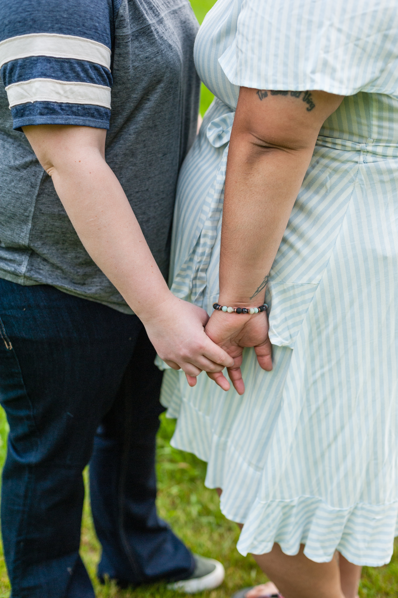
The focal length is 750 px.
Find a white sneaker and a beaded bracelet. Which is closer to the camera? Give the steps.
White sneaker: pixel (201, 576), depth: about 137.0 cm
Beaded bracelet: pixel (240, 308), depth: about 93.7 cm
Compare the depths: 93.7 < 137.0
Answer: beaded bracelet
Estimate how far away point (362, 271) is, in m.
0.902
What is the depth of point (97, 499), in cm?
131.1
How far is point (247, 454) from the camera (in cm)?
102.8
